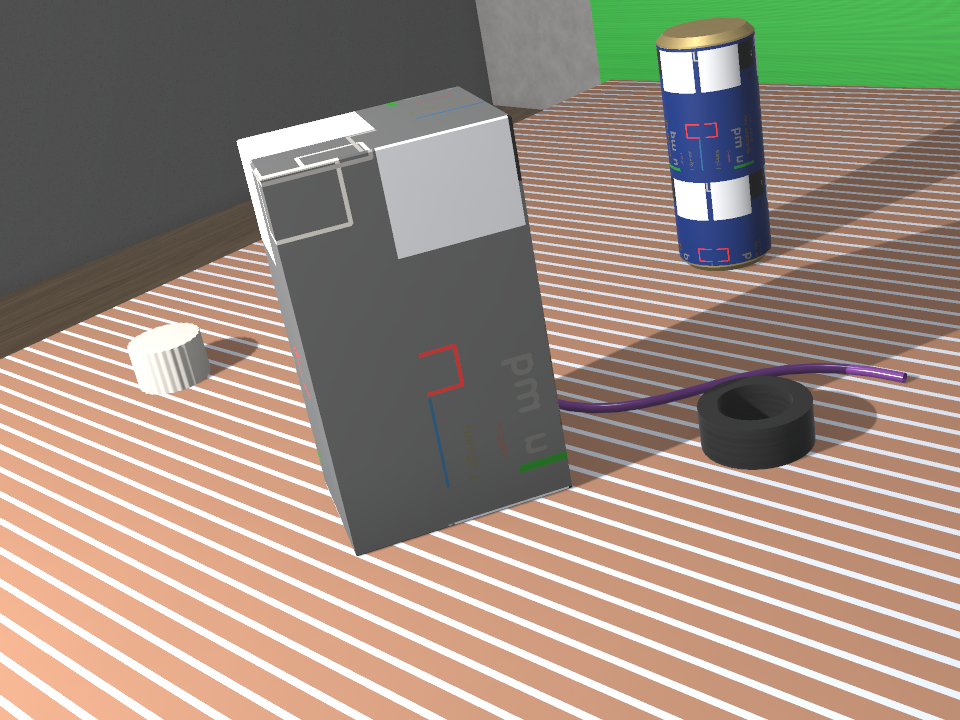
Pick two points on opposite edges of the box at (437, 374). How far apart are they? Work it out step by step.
Physical span: about 17.3 cm
Opposite edges: (368, 108), (475, 518)
Apparent span = sqrt((475 - 368)^2 + (518 - 108)^2) = 424 px
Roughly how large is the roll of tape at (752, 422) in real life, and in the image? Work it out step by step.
Physical span: about 4.6 cm
Opposite edges: (699, 427), (813, 418)
Apparent span = sqrt((813 - 699)^2 + (427 - 418)^2) = 114 px
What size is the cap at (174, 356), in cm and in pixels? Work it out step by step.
Physical span: about 4.0 cm
Opposite edges: (134, 369), (204, 348)
Apparent span = sqrt((204 - 134)^2 + (369 - 348)^2) = 73 px
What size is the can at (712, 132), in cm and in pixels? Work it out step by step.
Physical span: about 13.8 cm
Opposite edges: (703, 19), (724, 270)
Apparent span = sqrt((724 - 703)^2 + (270 - 19)^2) = 252 px
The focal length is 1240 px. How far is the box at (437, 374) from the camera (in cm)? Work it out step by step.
Distance from the camera = focal length * physical span / apparent span = 1240 * 17.3 / 424 = 50.6 cm
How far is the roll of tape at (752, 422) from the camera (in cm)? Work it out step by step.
Distance from the camera = focal length * physical span / apparent span = 1240 * 4.6 / 114 = 50.0 cm
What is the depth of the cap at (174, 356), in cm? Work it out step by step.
Distance from the camera = focal length * physical span / apparent span = 1240 * 4.0 / 73 = 67.9 cm
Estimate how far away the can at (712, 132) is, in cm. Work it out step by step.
Distance from the camera = focal length * physical span / apparent span = 1240 * 13.8 / 252 = 67.9 cm
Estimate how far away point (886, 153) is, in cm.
84.9
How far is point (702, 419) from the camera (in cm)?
52.4
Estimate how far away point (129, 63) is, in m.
3.68
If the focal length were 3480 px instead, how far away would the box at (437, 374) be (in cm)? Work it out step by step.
Distance from the camera = focal length * physical span / apparent span = 3480 * 17.3 / 424 = 142.0 cm
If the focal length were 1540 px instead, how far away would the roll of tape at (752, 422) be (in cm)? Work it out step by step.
Distance from the camera = focal length * physical span / apparent span = 1540 * 4.6 / 114 = 62.1 cm
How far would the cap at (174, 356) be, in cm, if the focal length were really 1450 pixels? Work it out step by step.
Distance from the camera = focal length * physical span / apparent span = 1450 * 4.0 / 73 = 79.5 cm
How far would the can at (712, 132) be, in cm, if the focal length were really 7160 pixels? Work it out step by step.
Distance from the camera = focal length * physical span / apparent span = 7160 * 13.8 / 252 = 392.1 cm
